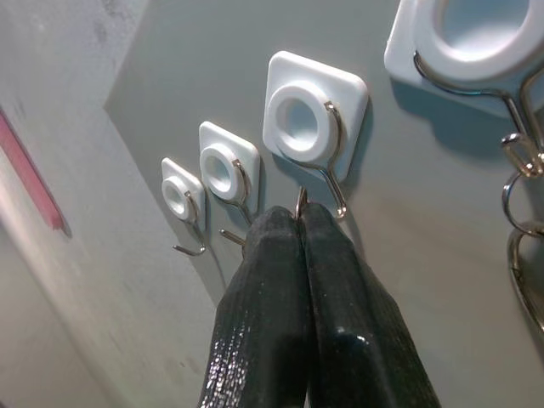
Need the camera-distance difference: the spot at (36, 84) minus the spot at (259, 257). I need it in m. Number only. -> 0.283
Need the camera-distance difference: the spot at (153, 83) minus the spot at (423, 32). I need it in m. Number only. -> 0.116
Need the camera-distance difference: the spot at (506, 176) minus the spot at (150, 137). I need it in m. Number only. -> -0.138
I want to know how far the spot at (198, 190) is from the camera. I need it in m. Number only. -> 0.206
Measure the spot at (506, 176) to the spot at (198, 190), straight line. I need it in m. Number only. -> 0.156
